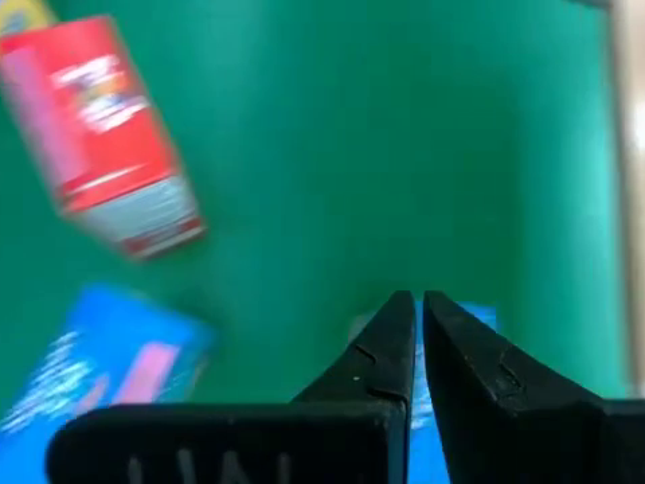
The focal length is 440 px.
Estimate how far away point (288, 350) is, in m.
0.279
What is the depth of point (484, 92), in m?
0.366
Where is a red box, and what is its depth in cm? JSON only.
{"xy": [70, 79], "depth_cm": 16.0}
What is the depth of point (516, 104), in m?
0.372
